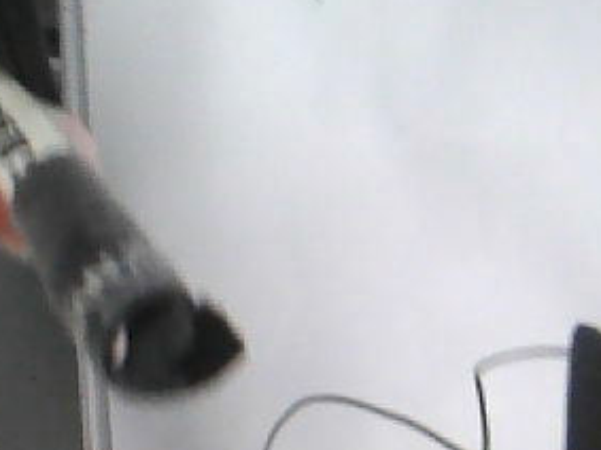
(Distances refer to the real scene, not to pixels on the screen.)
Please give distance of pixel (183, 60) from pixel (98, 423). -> about 18.0 cm
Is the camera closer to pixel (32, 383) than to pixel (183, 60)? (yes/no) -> no
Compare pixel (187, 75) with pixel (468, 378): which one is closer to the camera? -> pixel (468, 378)
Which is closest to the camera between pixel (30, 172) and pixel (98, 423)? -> pixel (30, 172)
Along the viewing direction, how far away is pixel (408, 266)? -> about 41.2 cm
